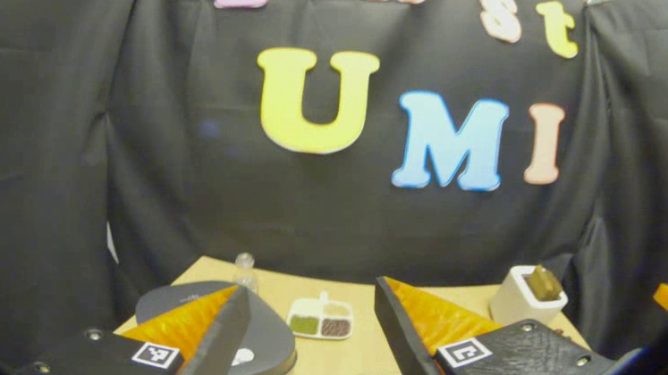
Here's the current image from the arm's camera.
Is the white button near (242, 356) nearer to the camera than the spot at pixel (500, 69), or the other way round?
The white button near (242, 356).
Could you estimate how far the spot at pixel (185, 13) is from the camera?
691 millimeters.
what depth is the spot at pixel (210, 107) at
782 millimeters.
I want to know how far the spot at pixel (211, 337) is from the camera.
93 millimeters.
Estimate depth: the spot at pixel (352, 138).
816 millimeters.
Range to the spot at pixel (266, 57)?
749 millimeters.
